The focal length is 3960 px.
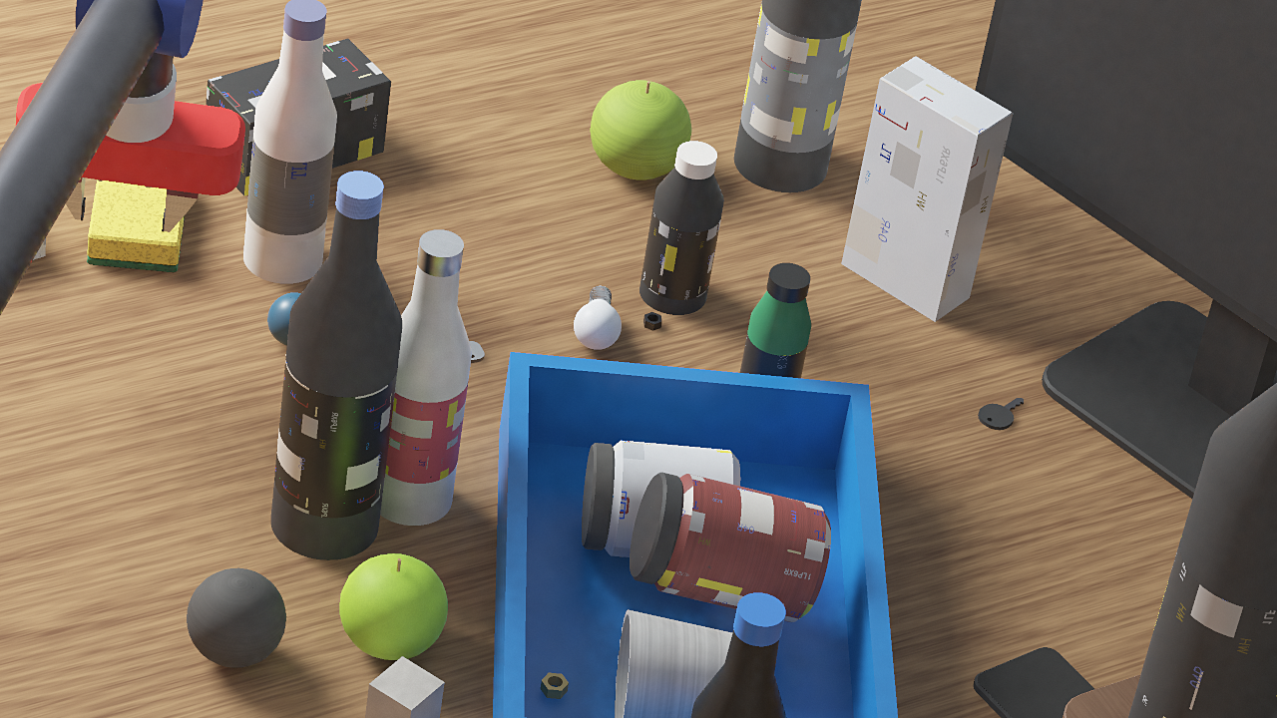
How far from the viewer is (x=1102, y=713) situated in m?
2.45

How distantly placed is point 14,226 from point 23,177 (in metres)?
0.05

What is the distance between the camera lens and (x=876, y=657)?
2.64 metres

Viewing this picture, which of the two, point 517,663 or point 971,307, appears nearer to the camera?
point 517,663

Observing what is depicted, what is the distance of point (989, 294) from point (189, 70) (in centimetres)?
66.4

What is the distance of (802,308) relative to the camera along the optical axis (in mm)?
2845

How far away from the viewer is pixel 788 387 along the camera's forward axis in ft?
9.32

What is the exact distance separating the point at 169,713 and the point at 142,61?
431 mm

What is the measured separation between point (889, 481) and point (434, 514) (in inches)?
13.52

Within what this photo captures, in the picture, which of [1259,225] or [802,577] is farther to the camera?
[1259,225]

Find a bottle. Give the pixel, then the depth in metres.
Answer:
(338,389), 2.651 metres

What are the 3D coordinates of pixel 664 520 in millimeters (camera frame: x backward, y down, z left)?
(-2654, 108, -18)

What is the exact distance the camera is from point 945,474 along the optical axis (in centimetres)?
290.7

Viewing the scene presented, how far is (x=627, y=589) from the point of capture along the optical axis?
2.76m

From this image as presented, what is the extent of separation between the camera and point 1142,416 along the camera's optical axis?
2972mm

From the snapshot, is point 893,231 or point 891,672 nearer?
point 891,672

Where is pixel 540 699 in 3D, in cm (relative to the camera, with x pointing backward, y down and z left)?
(-266.9, 23.0, 6.6)

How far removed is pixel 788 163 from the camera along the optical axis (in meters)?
3.13
